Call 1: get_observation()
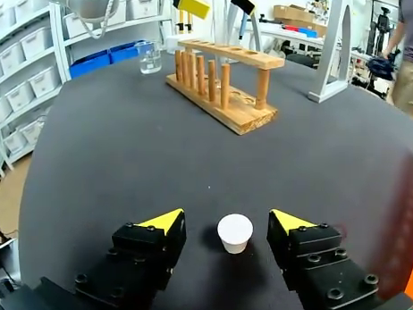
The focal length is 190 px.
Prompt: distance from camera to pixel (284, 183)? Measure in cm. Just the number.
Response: 16.0

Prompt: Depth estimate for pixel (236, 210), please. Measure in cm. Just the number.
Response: 14.5

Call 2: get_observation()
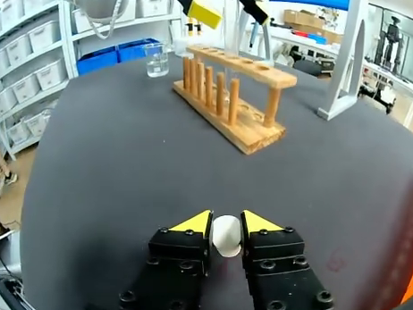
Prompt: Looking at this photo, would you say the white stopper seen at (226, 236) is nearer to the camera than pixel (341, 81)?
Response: yes

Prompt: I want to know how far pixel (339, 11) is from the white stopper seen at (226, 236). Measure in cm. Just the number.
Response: 573.7

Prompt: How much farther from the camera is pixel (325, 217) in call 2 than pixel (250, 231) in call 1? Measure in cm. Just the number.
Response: 4.0

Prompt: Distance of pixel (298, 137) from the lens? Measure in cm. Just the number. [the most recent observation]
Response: 23.5

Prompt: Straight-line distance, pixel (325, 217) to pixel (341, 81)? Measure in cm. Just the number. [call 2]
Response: 22.7

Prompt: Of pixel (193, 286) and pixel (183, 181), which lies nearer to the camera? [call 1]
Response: pixel (193, 286)

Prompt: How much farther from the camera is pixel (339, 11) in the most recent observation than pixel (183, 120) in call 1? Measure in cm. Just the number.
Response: 258.9

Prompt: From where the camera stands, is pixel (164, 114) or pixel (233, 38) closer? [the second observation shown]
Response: pixel (233, 38)

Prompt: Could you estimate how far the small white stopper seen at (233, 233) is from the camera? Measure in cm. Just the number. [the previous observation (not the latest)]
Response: 10.4

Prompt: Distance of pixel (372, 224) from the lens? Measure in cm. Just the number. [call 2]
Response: 12.4

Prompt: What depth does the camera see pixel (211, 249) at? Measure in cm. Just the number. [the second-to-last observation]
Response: 12.2

